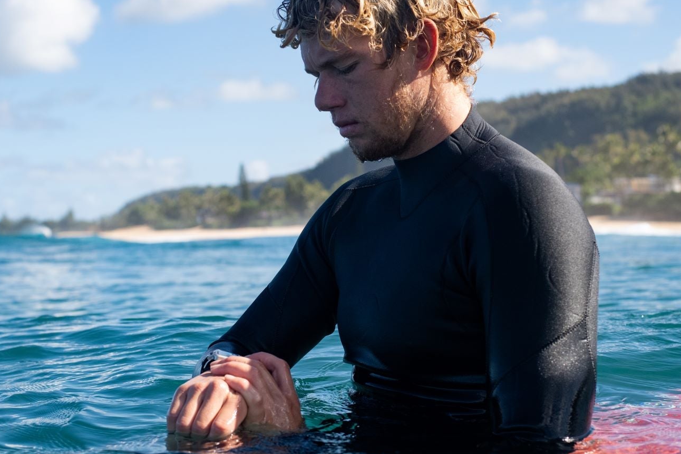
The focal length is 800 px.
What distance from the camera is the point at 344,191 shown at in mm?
3065

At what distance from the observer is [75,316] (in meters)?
9.05

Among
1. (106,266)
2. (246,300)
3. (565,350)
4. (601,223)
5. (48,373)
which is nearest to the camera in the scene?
(565,350)

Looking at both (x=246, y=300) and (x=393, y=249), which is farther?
(x=246, y=300)

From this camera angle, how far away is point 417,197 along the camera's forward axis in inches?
104

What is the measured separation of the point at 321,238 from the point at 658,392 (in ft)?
6.94

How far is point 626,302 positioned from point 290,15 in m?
7.17

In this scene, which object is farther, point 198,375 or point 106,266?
point 106,266

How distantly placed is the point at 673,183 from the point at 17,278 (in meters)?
63.2

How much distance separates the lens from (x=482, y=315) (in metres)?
2.42

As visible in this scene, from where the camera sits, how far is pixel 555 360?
7.11 feet

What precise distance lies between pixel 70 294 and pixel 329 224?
10.9 meters

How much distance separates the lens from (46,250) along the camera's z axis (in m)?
48.0

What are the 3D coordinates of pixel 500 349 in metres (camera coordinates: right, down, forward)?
(0.44, 0.34, 2.22)

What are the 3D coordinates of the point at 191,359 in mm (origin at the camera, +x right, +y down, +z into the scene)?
(-1031, 917, 5558)

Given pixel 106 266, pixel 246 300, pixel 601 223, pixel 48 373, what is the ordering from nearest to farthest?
1. pixel 48 373
2. pixel 246 300
3. pixel 106 266
4. pixel 601 223

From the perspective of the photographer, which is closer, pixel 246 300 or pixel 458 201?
pixel 458 201

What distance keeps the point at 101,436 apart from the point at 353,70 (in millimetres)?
1943

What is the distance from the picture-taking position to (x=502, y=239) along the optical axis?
2237mm

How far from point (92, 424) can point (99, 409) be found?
0.36 metres

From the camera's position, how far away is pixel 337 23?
2.39 m

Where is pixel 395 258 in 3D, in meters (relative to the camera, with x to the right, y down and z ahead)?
(0.18, 0.10, 2.59)

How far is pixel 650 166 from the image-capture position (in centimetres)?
6964
